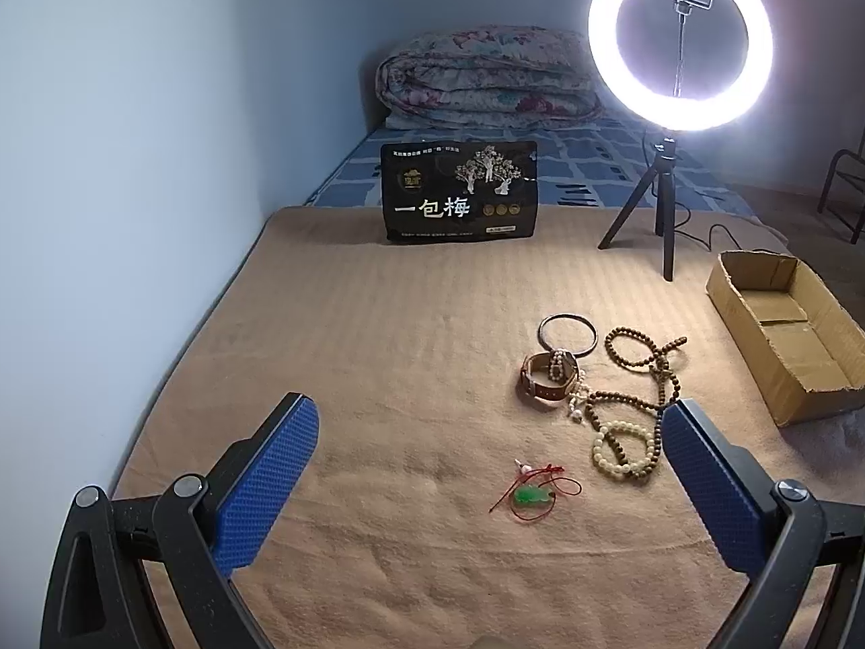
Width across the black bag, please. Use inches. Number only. 5.9
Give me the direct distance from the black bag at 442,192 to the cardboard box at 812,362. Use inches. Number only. 22.6
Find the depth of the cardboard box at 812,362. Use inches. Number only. 15.9
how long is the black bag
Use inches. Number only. 9.2
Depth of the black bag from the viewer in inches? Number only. 23.7
